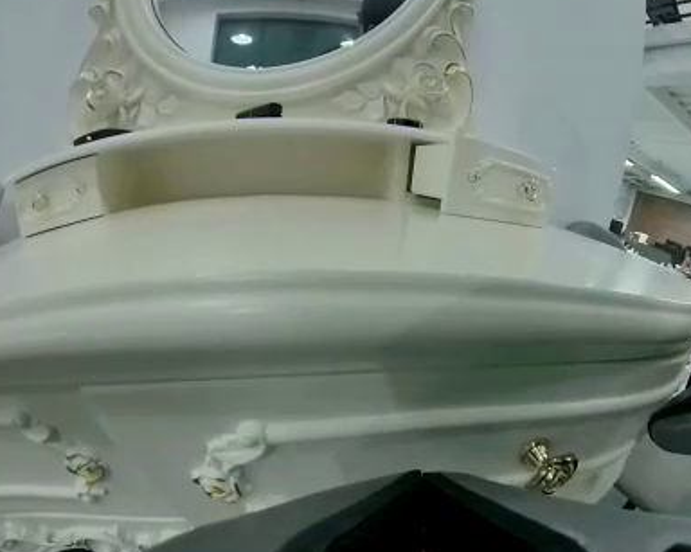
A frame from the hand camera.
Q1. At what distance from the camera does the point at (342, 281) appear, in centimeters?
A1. About 7.1 cm

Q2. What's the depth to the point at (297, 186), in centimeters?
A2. About 39.3 cm

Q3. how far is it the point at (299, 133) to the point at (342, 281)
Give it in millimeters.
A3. About 308 mm

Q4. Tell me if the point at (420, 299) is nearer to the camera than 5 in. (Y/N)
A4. Y

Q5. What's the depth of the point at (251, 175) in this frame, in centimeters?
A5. About 38.5 cm

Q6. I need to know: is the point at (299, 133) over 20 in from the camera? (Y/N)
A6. N

